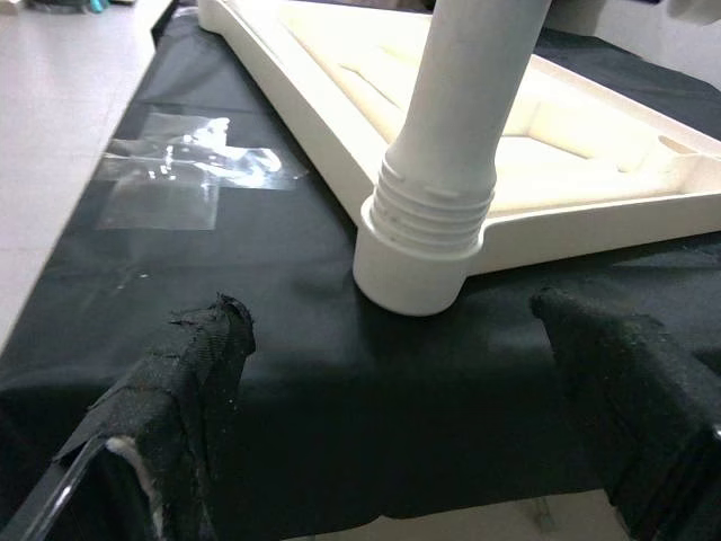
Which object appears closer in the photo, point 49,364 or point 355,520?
point 49,364

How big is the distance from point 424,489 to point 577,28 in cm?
106.6

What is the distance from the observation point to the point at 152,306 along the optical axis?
0.19 metres

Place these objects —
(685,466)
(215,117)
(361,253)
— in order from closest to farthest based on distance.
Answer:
1. (685,466)
2. (361,253)
3. (215,117)

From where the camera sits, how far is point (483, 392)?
0.641 ft

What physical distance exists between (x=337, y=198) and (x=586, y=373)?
21.6cm

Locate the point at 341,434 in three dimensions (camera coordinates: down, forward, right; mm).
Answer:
(69, 193, -8)

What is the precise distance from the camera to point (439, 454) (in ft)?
0.69

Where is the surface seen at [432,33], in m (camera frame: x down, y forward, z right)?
(-0.080, 0.152, 0.024)

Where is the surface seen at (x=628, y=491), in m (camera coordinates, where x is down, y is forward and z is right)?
(0.035, 0.070, 0.042)

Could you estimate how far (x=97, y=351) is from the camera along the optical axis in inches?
6.77

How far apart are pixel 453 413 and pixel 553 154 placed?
28.3 centimetres

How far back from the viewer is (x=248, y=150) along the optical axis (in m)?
0.31

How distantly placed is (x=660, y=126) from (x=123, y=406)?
1.382 feet

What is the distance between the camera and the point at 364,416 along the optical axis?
0.19m

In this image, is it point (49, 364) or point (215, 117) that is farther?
point (215, 117)

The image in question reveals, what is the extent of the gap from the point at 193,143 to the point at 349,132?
4.59 inches

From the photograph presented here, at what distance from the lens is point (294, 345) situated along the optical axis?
188 millimetres

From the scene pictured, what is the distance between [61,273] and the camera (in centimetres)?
20.0

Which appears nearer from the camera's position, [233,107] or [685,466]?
[685,466]

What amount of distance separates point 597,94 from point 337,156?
0.30 metres

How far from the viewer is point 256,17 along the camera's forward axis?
45.2 cm

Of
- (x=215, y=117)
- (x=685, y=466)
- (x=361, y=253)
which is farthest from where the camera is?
(x=215, y=117)
